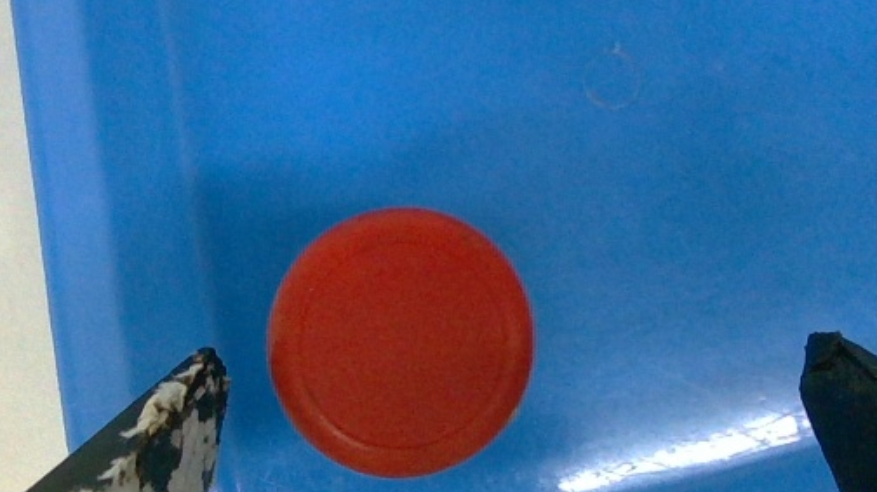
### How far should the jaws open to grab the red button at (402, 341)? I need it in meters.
about 0.04 meters

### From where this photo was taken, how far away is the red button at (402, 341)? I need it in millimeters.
about 97 millimeters

